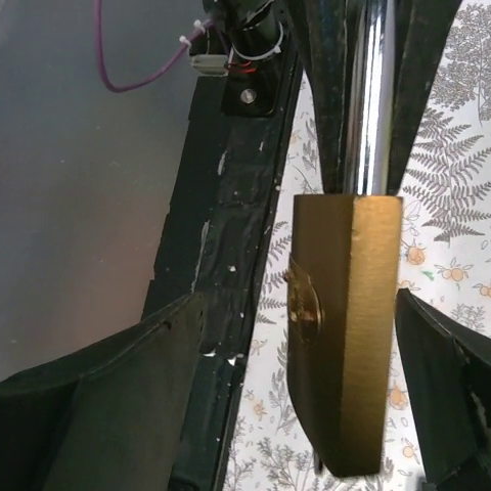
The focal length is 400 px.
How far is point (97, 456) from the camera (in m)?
0.07
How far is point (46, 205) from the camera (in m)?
0.52
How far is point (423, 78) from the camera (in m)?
0.08
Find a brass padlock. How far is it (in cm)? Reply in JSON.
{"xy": [342, 275], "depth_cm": 7.3}
